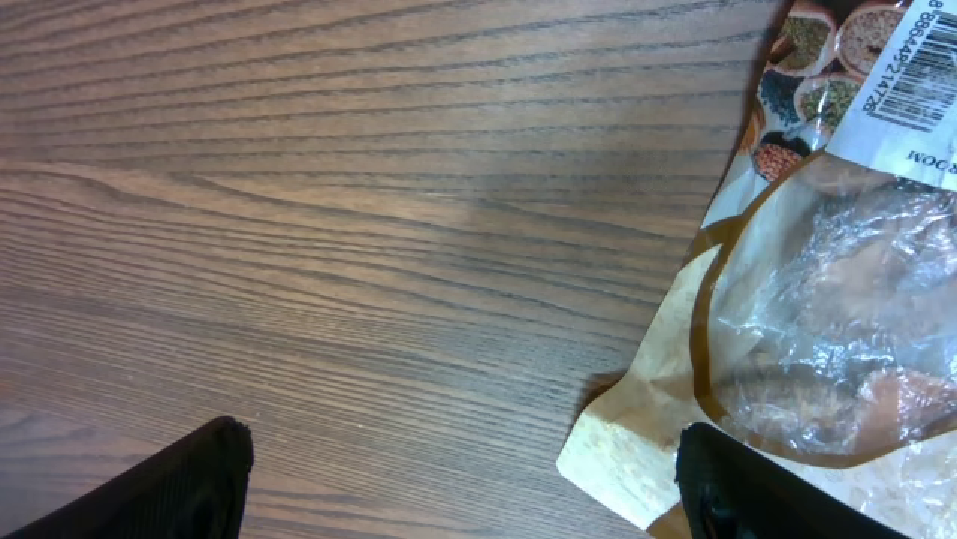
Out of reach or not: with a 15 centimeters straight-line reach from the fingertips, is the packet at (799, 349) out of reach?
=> nope
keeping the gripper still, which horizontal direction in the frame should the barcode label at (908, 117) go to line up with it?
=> left
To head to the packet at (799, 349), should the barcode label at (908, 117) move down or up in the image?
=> down
